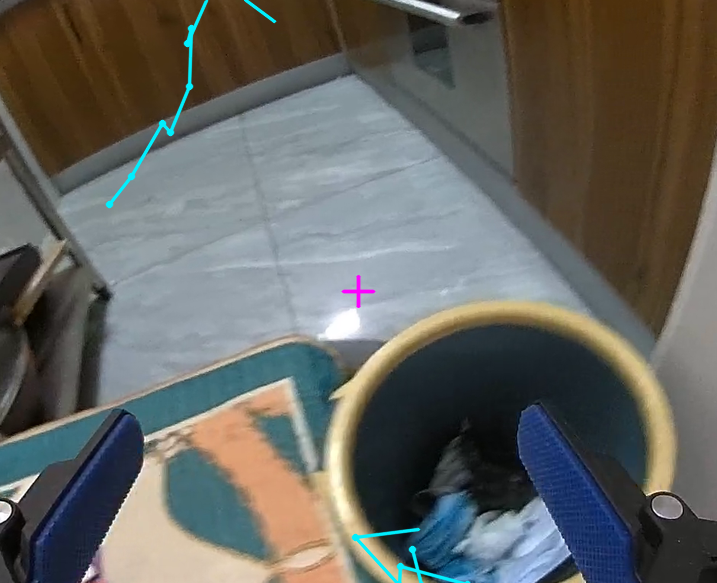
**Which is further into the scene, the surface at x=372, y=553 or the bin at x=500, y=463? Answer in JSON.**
{"value": "bin at x=500, y=463"}

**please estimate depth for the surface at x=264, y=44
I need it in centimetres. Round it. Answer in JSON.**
{"value_cm": 143}

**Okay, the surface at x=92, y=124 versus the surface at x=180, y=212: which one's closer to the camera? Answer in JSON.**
{"value": "surface at x=180, y=212"}

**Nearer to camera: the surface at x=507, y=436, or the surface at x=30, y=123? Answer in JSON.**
{"value": "surface at x=507, y=436"}

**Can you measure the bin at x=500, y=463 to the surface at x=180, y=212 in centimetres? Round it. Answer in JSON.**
{"value_cm": 103}

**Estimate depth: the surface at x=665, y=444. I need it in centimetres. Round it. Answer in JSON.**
{"value_cm": 27}

